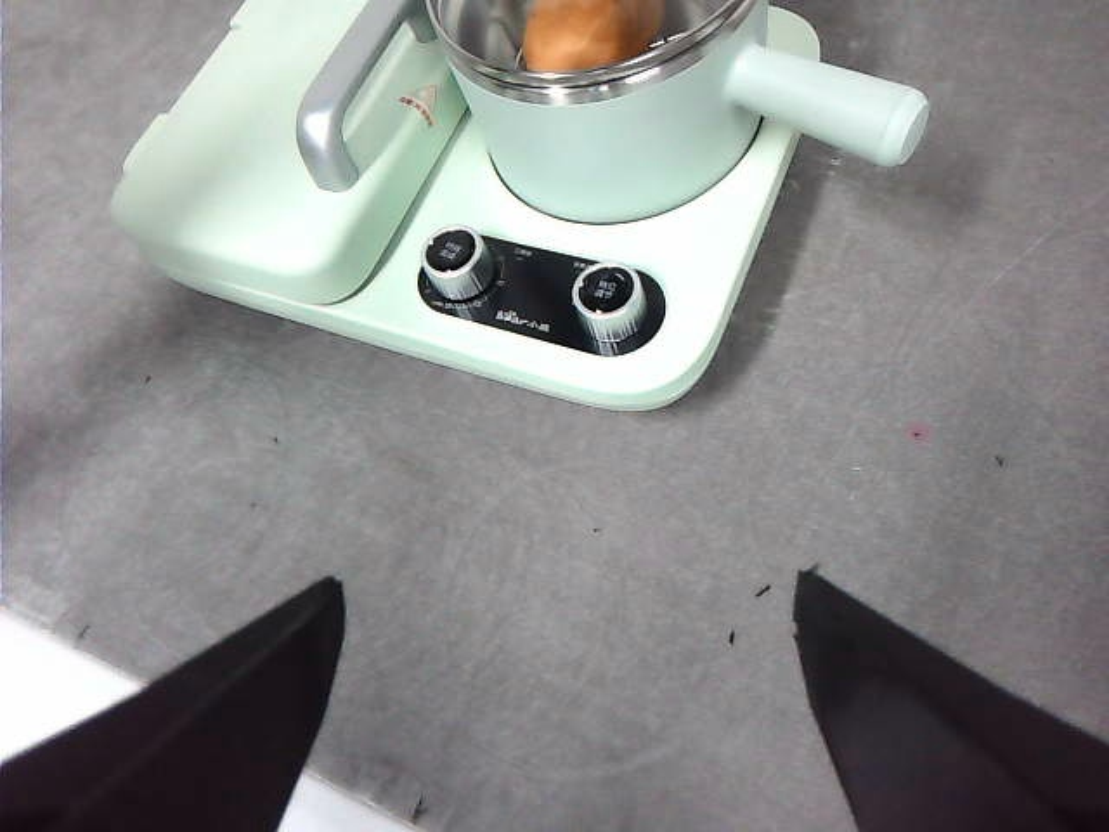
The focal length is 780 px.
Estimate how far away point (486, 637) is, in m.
0.38
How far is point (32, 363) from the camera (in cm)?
52.4
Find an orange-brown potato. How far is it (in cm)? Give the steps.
Location: (572, 35)
Edge pixels: (525, 35), (657, 35)
Apparent size = 657 - 525 = 132 px
True size ≈ 6.3 cm
Depth = focal length × true size / apparent size = 780 × 6.3 / 132 = 37.2 cm
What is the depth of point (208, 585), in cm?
42.4
